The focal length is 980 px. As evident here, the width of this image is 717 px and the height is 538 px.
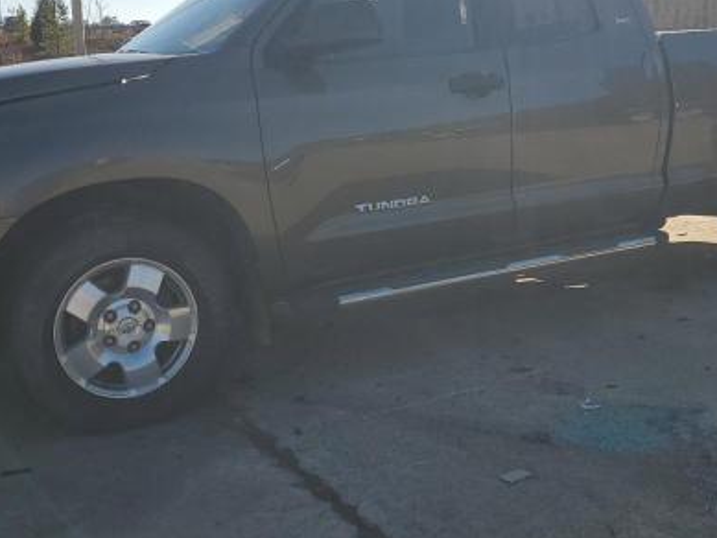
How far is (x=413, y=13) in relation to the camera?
4.47 meters

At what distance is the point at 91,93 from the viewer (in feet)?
12.1

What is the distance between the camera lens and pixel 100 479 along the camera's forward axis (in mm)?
3486

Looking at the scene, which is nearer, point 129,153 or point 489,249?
point 129,153

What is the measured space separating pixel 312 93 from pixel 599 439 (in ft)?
5.88

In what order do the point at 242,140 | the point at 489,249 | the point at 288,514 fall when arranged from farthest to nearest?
the point at 489,249 → the point at 242,140 → the point at 288,514

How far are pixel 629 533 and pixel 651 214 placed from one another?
262cm

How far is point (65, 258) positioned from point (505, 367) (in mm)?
1992

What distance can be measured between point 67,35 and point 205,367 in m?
32.6

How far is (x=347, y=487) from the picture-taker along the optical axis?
3346 millimetres

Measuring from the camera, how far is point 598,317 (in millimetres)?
5210

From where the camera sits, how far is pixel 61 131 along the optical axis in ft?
11.8

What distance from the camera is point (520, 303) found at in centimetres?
553

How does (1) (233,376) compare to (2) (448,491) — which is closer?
(2) (448,491)

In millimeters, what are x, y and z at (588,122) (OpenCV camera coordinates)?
(1139, -724, 4783)

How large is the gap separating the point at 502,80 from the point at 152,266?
184 cm

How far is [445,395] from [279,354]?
1.02 metres

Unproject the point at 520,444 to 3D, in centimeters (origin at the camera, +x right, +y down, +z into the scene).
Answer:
(59, 64, 362)

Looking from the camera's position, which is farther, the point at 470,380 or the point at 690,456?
the point at 470,380

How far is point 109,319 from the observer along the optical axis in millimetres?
3800

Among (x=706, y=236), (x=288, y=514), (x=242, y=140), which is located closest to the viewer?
(x=288, y=514)

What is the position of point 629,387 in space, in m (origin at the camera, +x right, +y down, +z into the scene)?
(1.15, 0.50, 4.16)

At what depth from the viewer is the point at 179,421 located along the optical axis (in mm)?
4001
